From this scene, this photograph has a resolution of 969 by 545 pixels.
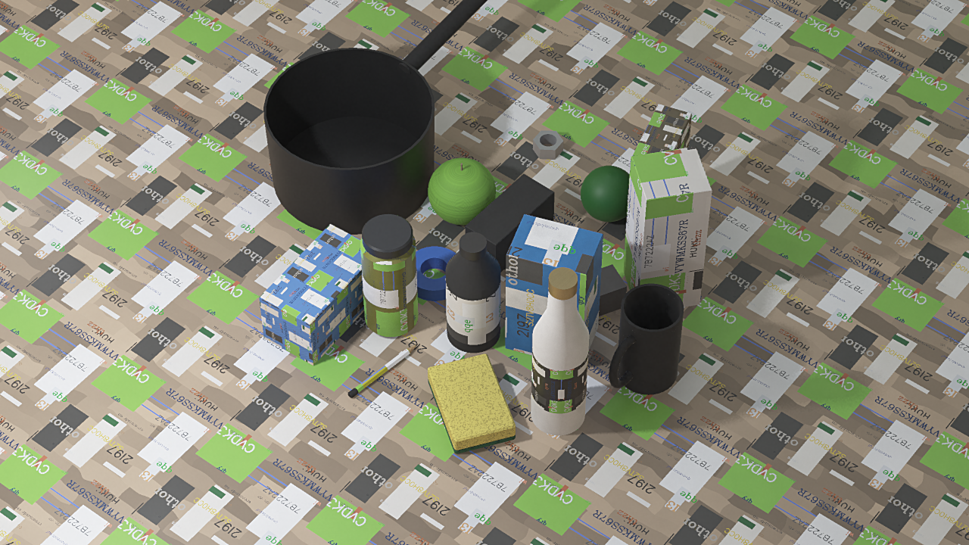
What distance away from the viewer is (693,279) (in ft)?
8.677

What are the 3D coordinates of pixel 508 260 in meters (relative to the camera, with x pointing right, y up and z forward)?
(0.026, 0.013, 2.523)

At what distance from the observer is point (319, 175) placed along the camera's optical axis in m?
2.678

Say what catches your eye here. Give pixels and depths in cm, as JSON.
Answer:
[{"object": "box", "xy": [316, 297], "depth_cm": 259.4}, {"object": "mug", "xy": [648, 340], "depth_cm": 252.5}]

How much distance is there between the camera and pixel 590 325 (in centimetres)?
260.7

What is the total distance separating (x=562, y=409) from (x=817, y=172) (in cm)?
50.8

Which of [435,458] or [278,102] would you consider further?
[278,102]

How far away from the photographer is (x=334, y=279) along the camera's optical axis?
261.0cm

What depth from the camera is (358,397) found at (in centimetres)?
259.6

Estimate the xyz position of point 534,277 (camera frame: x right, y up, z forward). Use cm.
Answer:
(5.4, -0.5, 253.0)

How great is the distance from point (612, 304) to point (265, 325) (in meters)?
0.395

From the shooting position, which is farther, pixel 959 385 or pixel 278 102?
pixel 278 102

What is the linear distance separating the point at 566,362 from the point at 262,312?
370 millimetres

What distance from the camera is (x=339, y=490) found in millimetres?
2515

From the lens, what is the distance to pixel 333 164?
2.820 meters

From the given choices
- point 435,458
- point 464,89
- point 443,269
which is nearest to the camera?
point 435,458

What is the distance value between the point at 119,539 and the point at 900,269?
947mm

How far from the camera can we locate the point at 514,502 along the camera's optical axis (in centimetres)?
250.3
